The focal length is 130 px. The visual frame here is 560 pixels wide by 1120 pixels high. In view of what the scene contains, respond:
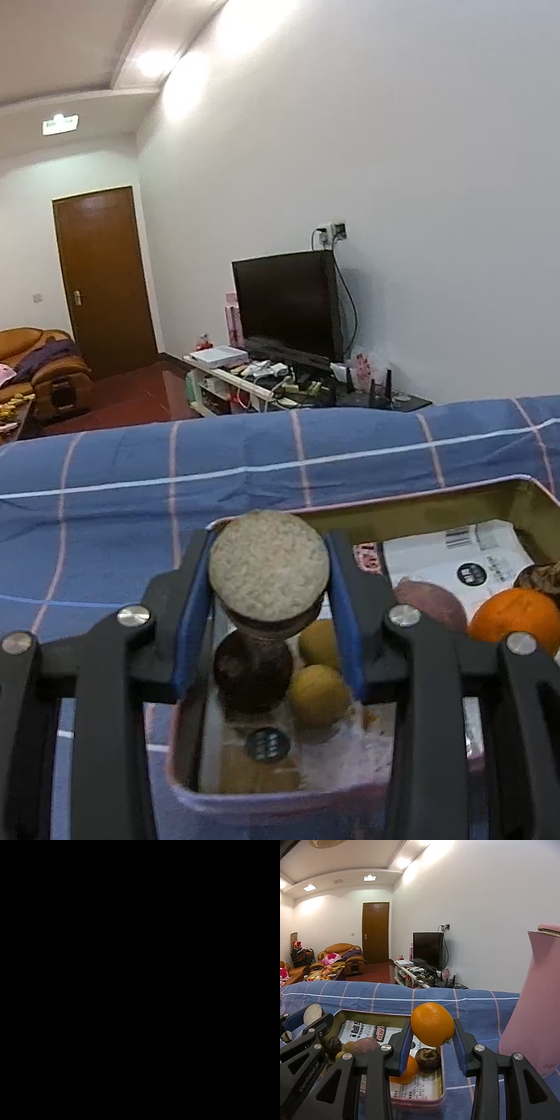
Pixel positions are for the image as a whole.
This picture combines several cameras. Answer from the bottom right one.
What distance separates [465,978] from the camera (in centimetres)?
136.4

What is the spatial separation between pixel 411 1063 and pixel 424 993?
0.160 m

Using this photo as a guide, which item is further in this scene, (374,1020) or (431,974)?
(431,974)

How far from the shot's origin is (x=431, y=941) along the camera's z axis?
161.6cm

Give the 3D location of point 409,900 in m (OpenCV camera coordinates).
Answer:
(-0.263, -1.756, 2.549)

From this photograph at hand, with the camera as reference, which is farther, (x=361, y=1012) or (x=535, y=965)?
(x=361, y=1012)

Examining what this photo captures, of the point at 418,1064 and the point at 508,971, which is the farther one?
the point at 508,971

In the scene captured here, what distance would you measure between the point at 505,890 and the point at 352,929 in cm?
411.7

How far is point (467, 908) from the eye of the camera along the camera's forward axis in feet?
3.848

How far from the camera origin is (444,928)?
5.088ft

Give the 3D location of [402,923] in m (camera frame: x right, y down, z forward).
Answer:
(-0.451, -1.409, 3.051)

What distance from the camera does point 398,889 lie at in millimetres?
3157

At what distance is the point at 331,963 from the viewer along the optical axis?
9.073ft

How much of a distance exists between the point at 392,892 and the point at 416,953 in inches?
127.86

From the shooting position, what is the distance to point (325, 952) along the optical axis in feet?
10.155

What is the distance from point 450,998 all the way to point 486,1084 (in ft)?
0.758

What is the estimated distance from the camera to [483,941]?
1.075 m
